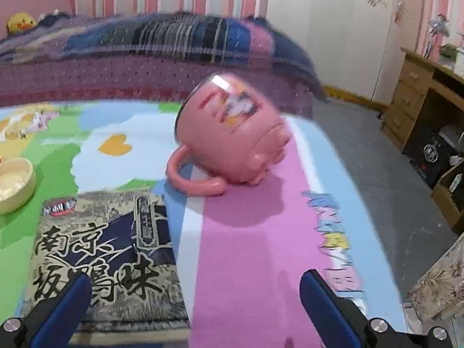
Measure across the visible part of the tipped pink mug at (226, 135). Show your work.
Actual size: about 10.3 cm
Endpoints: (176, 189), (265, 95)
Apparent size = sqrt((265 - 176)^2 + (189 - 95)^2) = 129 px
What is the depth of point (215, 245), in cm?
16.6
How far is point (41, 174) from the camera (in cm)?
21.1
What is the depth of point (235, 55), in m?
0.785
